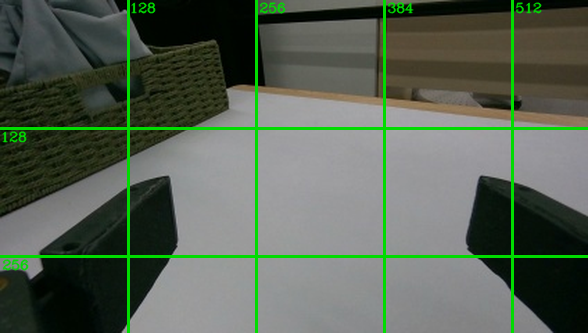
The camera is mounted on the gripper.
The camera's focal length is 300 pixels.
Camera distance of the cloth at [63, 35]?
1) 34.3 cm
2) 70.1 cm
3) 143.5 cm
1
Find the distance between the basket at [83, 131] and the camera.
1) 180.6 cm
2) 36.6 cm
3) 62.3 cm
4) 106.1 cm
2
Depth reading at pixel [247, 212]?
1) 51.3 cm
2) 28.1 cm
2
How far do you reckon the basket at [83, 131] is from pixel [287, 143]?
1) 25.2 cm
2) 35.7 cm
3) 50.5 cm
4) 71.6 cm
1
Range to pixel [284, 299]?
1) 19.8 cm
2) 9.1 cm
1
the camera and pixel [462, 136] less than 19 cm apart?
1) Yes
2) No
2
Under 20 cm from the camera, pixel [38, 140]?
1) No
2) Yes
1
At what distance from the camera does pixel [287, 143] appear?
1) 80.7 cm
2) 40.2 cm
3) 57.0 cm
2
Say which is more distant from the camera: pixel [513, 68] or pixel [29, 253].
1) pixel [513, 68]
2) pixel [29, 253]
1
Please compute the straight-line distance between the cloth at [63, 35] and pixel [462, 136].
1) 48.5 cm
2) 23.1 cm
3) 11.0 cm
1
